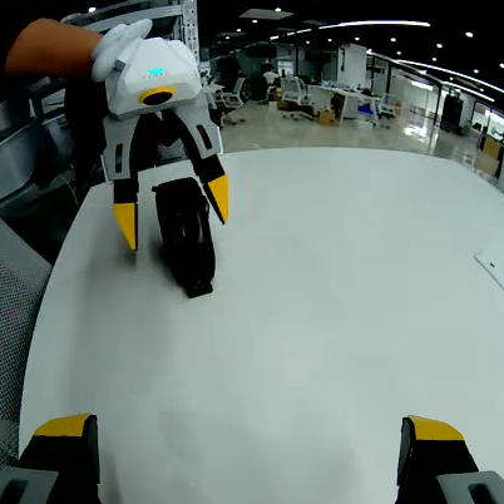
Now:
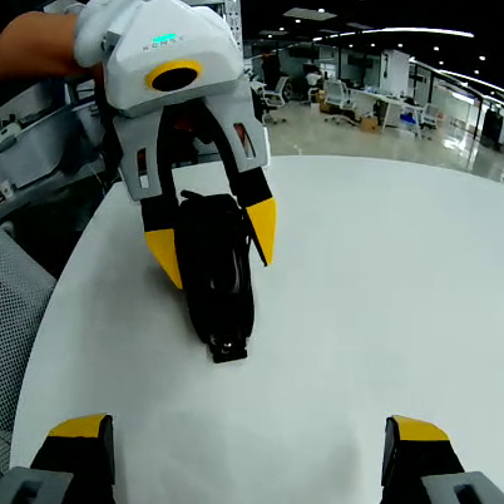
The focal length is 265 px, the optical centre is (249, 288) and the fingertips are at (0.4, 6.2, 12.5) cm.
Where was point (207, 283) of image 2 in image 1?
[180, 232]
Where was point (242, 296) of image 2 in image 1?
[205, 245]
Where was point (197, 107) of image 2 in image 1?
[169, 114]
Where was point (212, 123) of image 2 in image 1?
[180, 125]
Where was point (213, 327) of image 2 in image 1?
[186, 272]
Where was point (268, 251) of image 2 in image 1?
[227, 212]
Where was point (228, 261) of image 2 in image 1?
[198, 216]
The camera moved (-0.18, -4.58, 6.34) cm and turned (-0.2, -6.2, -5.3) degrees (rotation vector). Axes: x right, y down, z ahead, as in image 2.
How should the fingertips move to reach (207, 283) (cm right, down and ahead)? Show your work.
In image 1: (180, 232)
Lens distortion: small
Without the rotation = (180, 232) rotated by (0.2, 6.2, 5.3) degrees = (215, 228)
Parallax in y = 228 − 283 = -55 px
Pixels from centre = 228 − 288 = -60 px
Depth = (focal length × move down − pixels from centre × move ahead) / parallax = (265 × (-4.58) − (-60) × 6.34) / (-55) = (-1213.7 − (-380.4)) / (-55) = -833.3 / (-55) = 15.2 cm
Right of the camera = (x − centre x) × depth / focal length = (207 − 249) × 15.2 / 265 = -2.4 cm
Down from the camera = (y − centre y) × depth / focal length = (283 − 288) × 15.2 / 265 = -0.3 cm
Offset = (right, down, depth) − fingertips = (-2.4, -0.3, 15.2) − (0.4, 6.2, 12.5) = (-2.8, -6.5, 2.7) cm
Between the fingers? no
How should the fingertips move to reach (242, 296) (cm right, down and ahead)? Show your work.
In image 1: (205, 245)
Lens distortion: small
Without the rotation = (205, 245) rotated by (0.2, 6.2, 5.3) degrees = (238, 242)
Parallax in y = 242 − 296 = -54 px
Pixels from centre = 242 − 288 = -46 px
Depth = (focal length × move down − pixels from centre × move ahead) / parallax = (265 × (-4.58) − (-46) × 6.34) / (-54) = (-1213.7 − (-291.64)) / (-54) = -922.06 / (-54) = 17.1 cm
Right of the camera = (x − centre x) × depth / focal length = (242 − 249) × 17.1 / 265 = -0.5 cm
Down from the camera = (y − centre y) × depth / focal length = (296 − 288) × 17.1 / 265 = 0.5 cm
Offset = (right, down, depth) − fingertips = (-0.5, 0.5, 17.1) − (0.4, 6.2, 12.5) = (-0.9, -5.7, 4.6) cm
Between the fingers? no
